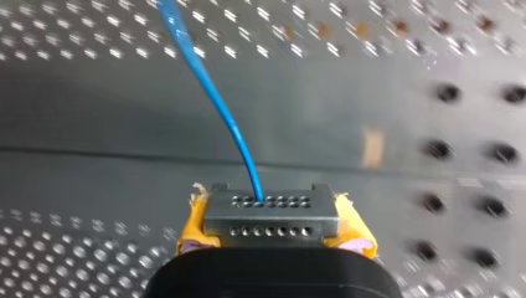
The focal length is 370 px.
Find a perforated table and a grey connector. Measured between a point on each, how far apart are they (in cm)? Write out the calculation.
Perforated table: pixel (93, 261), depth ≈ 28.9 cm
Grey connector: pixel (267, 210), depth ≈ 11.8 cm
Offset across the image ≈ 14.7 cm
Depth offset = 28.9 - 11.8 = 17.1 cm
Distance = √(offset across the image² + depth offset²) = √(14.7² + 17.1²) = 22.5 cm
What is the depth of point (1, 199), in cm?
30.4
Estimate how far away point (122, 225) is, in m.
0.273
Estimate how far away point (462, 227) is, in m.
0.204
